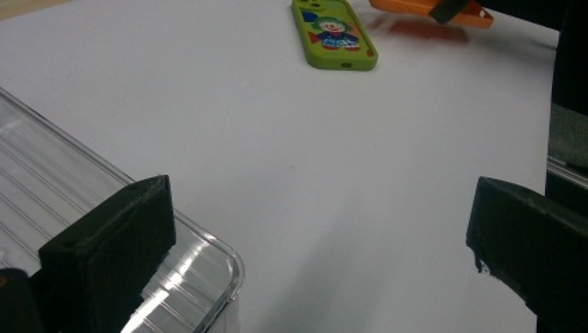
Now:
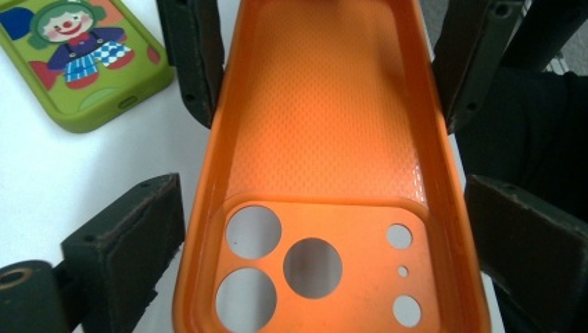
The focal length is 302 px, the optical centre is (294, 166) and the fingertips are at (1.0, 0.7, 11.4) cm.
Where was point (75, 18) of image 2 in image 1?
[336, 25]
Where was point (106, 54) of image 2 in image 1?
[345, 43]
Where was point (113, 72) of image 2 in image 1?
[345, 51]
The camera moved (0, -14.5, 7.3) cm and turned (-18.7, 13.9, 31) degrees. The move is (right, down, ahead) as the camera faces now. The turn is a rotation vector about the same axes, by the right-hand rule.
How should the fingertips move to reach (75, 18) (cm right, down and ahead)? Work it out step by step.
In image 1: (336, 25)
Lens distortion: small
Without the rotation = (336, 25) rotated by (18.7, -13.9, -31) degrees = (133, -105)
Disparity in y = -105 - 18 = -123 px
Pixels from centre = -105 - 166 = -271 px
Depth = (focal length × move down - pixels from centre × move ahead) / disparity = (302 × (-14.5) - (-271) × 7.3) / (-123) = (-4379 - (-1978.3)) / (-123) = -2400.7 / (-123) = 19.5 cm
Right of the camera ≈ -14.3 cm
Down from the camera ≈ -9.7 cm
Offset = (right, down, depth) - fingertips = (-14.3, -9.7, 19.5) - (1.0, 0.7, 11.4) = (-15.3, -10.4, 8.1) cm
Between the fingers? no
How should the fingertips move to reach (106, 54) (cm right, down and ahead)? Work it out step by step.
In image 1: (345, 43)
Lens distortion: small
Without the rotation = (345, 43) rotated by (18.7, -13.9, -31) degrees = (158, -84)
Disparity in y = -84 - 54 = -138 px
Pixels from centre = -84 - 166 = -250 px
Depth = (focal length × move down - pixels from centre × move ahead) / disparity = (302 × (-14.5) - (-250) × 7.3) / (-138) = (-4379 - (-1825)) / (-138) = -2554 / (-138) = 18.5 cm
Right of the camera ≈ -11.6 cm
Down from the camera ≈ -7.0 cm
Offset = (right, down, depth) - fingertips = (-11.6, -7.0, 18.5) - (1.0, 0.7, 11.4) = (-12.6, -7.7, 7.1) cm
Between the fingers? no
